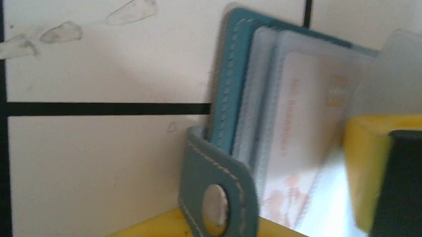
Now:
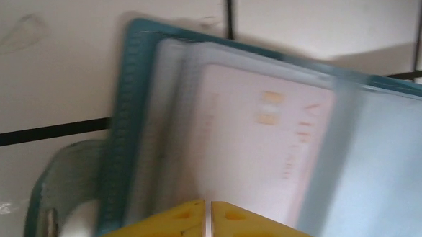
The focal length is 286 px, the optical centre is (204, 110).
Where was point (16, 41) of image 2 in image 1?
[127, 14]
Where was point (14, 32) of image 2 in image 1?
[127, 6]
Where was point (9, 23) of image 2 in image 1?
out of view
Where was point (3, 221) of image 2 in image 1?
[72, 197]
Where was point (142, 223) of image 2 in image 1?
on the gripper
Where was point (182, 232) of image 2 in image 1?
on the gripper
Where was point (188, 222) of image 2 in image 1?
on the gripper
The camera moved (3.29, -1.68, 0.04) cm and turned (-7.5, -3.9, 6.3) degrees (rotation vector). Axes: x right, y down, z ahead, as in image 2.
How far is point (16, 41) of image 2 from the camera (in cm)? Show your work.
In image 1: (127, 14)
Lens distortion: small
Without the rotation = (127, 14) rotated by (7.5, 3.9, -6.3) degrees = (132, -19)
Shift in x = 132 - 16 = 116 px
Pixels from centre = 132 - 204 = -72 px
Depth = (focal length · move right - pixels from centre · move ahead) / shift = (286 · 3.29 - (-72) · 0.04) / 116 = (940.94 - (-2.88)) / 116 = 943.82 / 116 = 8.1 cm
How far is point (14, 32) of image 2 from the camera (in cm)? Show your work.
In image 1: (127, 6)
Lens distortion: small
Without the rotation = (127, 6) rotated by (7.5, 3.9, -6.3) degrees = (130, -28)
Shift in x = 130 - 14 = 116 px
Pixels from centre = 130 - 204 = -74 px
Depth = (focal length · move right - pixels from centre · move ahead) / shift = (286 · 3.29 - (-74) · 0.04) / 116 = (940.94 - (-2.96)) / 116 = 943.9 / 116 = 8.1 cm
